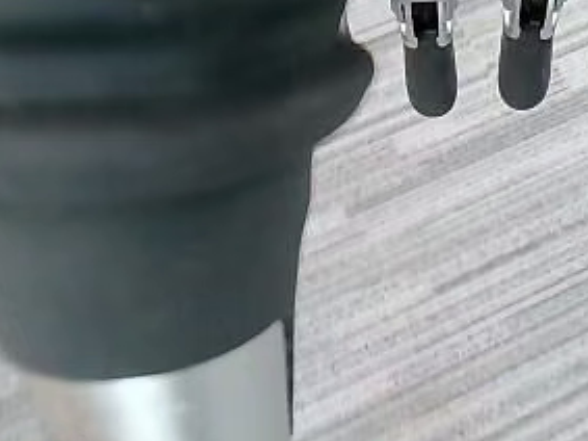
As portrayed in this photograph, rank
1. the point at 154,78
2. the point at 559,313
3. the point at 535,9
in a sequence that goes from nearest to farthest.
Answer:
the point at 154,78, the point at 535,9, the point at 559,313

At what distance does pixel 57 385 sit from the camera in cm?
7.3

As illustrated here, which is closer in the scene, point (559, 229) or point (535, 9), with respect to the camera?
point (535, 9)

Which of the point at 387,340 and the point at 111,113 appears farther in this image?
the point at 387,340

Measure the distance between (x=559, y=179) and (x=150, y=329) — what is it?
2.047 feet

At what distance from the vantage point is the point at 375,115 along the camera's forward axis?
67.8 centimetres

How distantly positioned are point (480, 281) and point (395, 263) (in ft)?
0.267

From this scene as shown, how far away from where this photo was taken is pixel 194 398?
0.071m

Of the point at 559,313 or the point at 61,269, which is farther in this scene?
the point at 559,313

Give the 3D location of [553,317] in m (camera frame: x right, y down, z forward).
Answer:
(0.235, 0.087, 0.565)

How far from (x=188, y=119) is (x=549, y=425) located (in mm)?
548

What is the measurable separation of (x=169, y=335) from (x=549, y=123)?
655 millimetres

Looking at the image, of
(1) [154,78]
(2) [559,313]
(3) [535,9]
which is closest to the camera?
(1) [154,78]

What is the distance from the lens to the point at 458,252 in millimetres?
603

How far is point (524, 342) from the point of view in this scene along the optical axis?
558 millimetres

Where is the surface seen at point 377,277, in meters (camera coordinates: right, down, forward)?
(0.077, 0.053, 0.601)

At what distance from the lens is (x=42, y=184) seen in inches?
2.42

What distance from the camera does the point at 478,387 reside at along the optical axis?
0.546 meters

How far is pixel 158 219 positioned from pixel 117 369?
0.059 feet

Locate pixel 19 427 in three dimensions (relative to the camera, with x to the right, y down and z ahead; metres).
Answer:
(-0.224, 0.172, 0.567)

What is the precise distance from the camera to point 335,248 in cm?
61.9

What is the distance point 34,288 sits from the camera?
0.221 feet

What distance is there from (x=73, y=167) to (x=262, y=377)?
0.101ft
